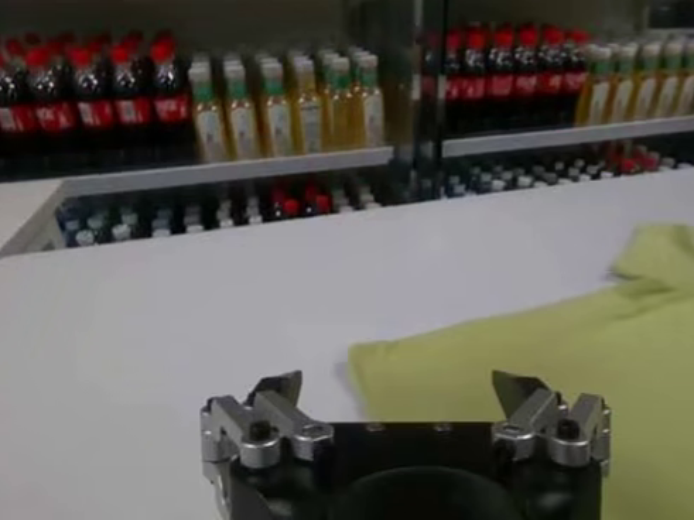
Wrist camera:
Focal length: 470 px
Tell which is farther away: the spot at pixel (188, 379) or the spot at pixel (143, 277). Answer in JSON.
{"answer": "spot at pixel (143, 277)"}
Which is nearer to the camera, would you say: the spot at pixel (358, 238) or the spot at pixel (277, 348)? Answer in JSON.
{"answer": "spot at pixel (277, 348)"}
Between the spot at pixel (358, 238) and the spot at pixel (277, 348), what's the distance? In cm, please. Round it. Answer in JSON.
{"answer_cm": 20}
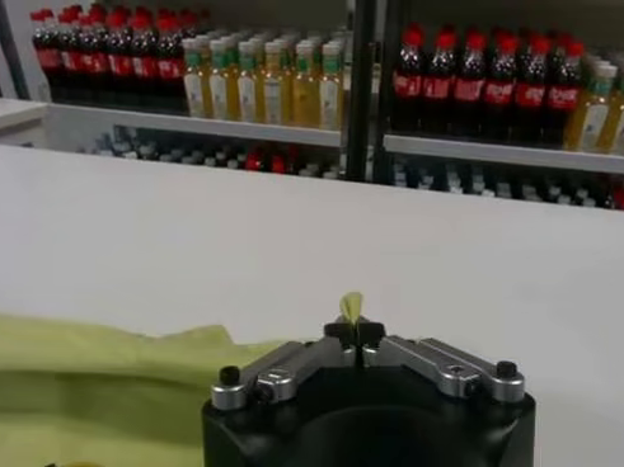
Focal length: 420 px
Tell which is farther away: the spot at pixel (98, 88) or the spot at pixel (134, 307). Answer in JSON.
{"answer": "spot at pixel (98, 88)"}
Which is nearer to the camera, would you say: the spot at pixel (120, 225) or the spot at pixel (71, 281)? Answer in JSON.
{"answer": "spot at pixel (71, 281)"}
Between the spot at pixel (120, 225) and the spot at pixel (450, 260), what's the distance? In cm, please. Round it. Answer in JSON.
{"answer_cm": 36}
